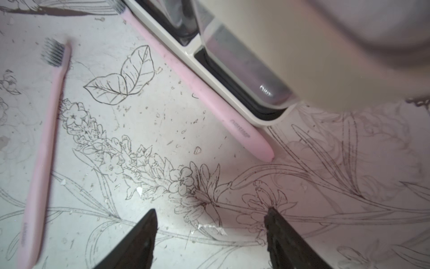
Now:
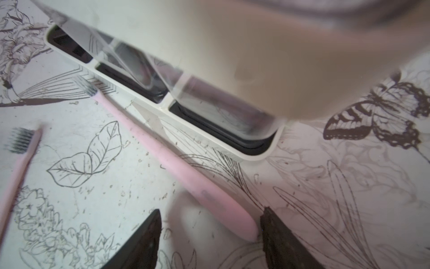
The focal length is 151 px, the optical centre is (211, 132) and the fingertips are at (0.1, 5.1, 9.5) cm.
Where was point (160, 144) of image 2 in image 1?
[194, 75]
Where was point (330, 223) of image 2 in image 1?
[331, 157]
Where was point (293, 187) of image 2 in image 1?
[309, 127]
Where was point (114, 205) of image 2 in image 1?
[150, 124]
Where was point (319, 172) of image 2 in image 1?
[335, 117]
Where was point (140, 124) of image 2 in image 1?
[173, 53]
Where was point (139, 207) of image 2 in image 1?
[173, 128]
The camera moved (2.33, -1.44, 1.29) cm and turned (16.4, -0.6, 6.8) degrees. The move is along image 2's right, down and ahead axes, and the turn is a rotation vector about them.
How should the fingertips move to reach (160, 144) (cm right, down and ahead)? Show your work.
In image 1: (194, 75)
Lens distortion: small
Without the rotation = (194, 75) rotated by (-16.4, 0.6, -6.8) degrees = (193, 123)
Disparity in x = 193 - 160 = 33 px
Pixels from centre = 193 - 211 = -18 px
Depth = (focal length * move right - pixels from centre * move ahead) / disparity = (151 * 2.33 - (-18) * 1.29) / 33 = (351.83 - (-23.22)) / 33 = 375.05 / 33 = 11.4 cm
Right of the camera = (x - centre x) * depth / focal length = (160 - 211) * 11.4 / 151 = -3.9 cm
Down from the camera = (y - centre y) * depth / focal length = (144 - 132) * 11.4 / 151 = 0.9 cm
Offset = (right, down, depth) - fingertips = (-3.9, 0.9, 11.4) - (0.1, 5.1, 9.5) = (-4.0, -4.2, 1.9) cm
Would closing now pinch that exact spot? no
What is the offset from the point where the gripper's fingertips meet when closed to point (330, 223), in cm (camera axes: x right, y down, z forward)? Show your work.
In image 1: (331, 157)
Lens distortion: small, but non-square pixels can throw off triangulation
Depth by eye ≈ 9.4 cm
Right of the camera ≈ 7.4 cm
Down from the camera ≈ 5.3 cm
Offset = (right, down, depth) - fingertips = (7.4, 5.3, 9.4) - (0.1, 5.1, 9.5) = (7.3, 0.2, -0.1) cm
Would closing now pinch that exact spot? no
